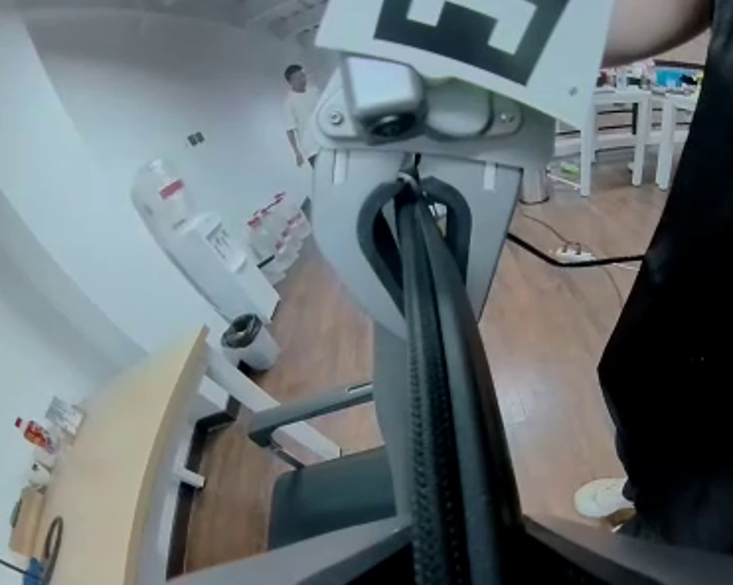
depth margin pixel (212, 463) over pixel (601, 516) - 997 millimetres
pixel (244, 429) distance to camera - 1635 millimetres
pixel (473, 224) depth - 124 millimetres
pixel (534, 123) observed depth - 102 millimetres
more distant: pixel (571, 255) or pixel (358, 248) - pixel (571, 255)
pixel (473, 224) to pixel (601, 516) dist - 1120 millimetres
